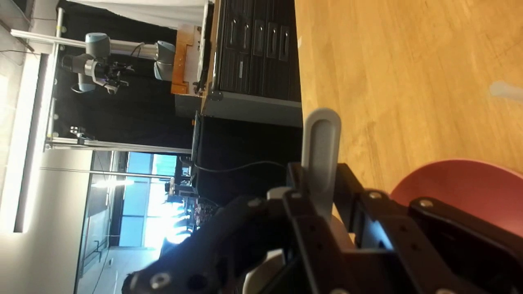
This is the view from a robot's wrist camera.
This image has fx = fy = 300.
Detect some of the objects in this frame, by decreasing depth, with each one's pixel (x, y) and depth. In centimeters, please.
window: [147, 219], 513.5 cm
fluorescent light fixture: [108, 183], 476.9 cm
black curtain: [142, 112], 250.7 cm
black tool chest: [257, 55], 160.8 cm
white plastic utensil: [498, 88], 24.2 cm
pink bowl: [493, 194], 20.2 cm

